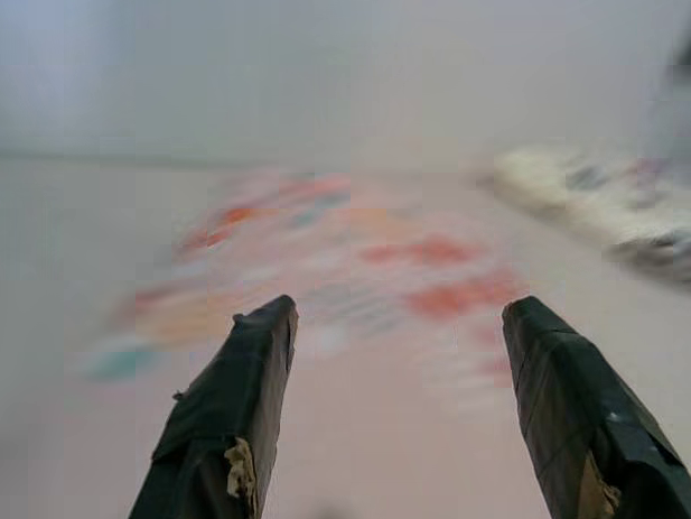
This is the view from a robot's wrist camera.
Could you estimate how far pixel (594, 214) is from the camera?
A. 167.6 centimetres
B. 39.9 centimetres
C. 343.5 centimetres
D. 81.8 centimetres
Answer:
D
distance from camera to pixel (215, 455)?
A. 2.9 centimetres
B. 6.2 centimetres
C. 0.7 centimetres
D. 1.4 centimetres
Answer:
B
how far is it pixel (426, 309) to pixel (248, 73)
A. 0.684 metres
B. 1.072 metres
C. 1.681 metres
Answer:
A
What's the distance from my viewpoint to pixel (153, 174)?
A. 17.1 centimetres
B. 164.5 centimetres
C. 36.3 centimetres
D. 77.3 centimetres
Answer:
D
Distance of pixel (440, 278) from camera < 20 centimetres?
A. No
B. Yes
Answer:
A
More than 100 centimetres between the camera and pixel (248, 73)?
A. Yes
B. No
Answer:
B
